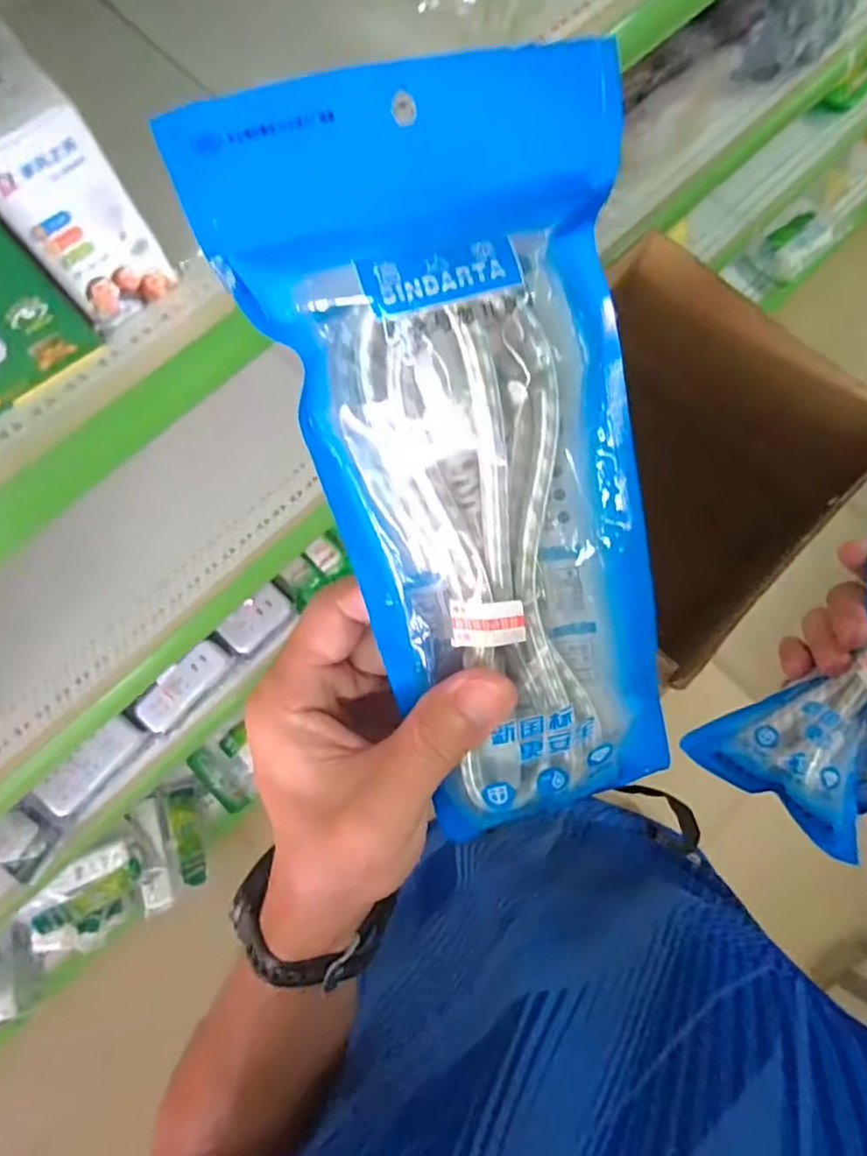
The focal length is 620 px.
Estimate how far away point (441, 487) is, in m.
0.177
